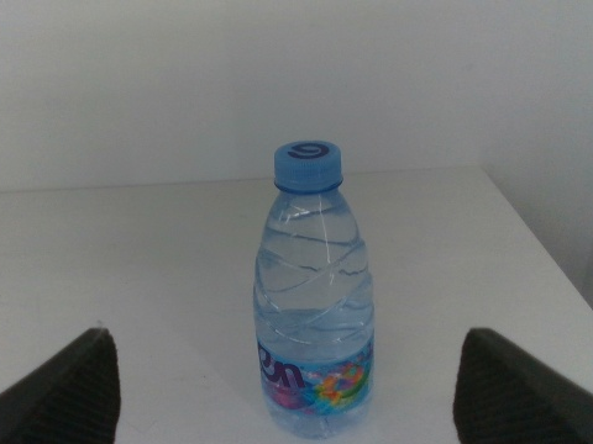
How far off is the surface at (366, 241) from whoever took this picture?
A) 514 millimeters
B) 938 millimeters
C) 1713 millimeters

A

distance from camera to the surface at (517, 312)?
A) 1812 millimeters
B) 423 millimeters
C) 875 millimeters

B

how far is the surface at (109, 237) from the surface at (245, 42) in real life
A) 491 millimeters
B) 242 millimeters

B

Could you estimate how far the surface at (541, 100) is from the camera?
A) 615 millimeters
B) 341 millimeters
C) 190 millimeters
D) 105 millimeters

A

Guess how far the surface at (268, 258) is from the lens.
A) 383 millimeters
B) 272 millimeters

B

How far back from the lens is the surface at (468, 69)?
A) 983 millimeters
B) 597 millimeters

B

